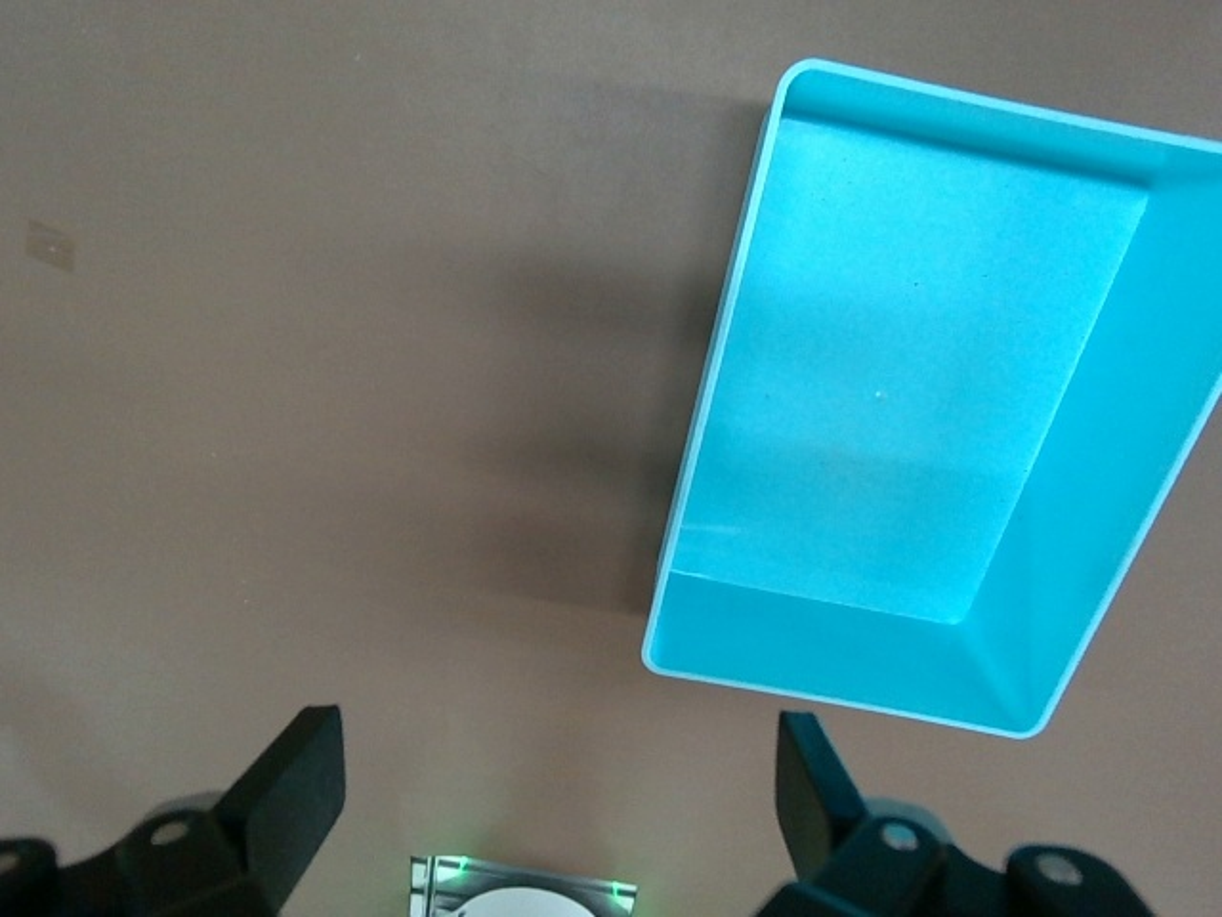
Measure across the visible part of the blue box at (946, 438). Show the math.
Real size ~ 32.5 cm
Endpoints: (890, 711), (1017, 103)
Size in the image = sqrt((1017 - 890)**2 + (711 - 103)**2) = 621 px
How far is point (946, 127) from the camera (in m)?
0.37
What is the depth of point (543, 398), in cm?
47.6
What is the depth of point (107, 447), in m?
0.50
